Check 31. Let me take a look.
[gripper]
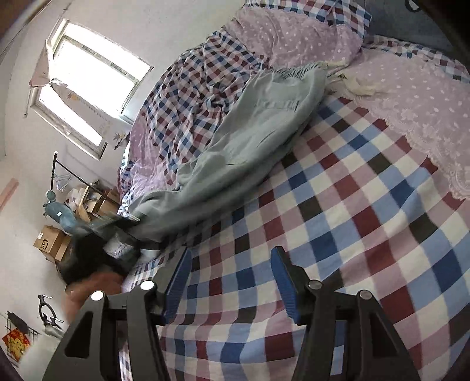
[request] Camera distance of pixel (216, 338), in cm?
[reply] 15.6 cm.
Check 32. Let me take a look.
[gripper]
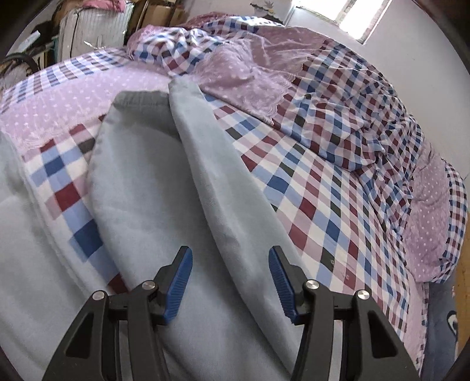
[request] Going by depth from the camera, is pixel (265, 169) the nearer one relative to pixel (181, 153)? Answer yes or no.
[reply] No.
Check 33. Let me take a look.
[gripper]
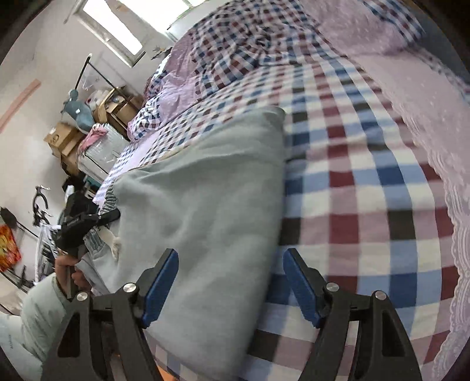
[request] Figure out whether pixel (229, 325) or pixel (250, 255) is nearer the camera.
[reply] Pixel (229, 325).
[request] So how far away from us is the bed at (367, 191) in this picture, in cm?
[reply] 12.4 cm.
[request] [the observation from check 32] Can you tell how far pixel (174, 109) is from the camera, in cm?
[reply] 17.3 cm.
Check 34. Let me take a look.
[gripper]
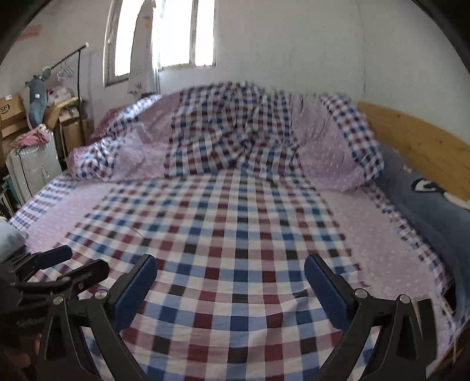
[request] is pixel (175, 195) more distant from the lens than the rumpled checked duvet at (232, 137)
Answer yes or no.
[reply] No.
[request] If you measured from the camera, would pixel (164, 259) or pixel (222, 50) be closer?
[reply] Pixel (164, 259).
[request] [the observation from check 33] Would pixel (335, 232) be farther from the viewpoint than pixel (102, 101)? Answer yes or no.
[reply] No.
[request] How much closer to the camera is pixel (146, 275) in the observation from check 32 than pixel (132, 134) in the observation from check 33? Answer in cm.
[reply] 72.1 cm.
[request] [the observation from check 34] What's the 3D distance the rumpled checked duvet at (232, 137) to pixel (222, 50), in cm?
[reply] 80.1 cm.
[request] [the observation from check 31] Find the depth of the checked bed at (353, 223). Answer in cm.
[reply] 14.2 cm.
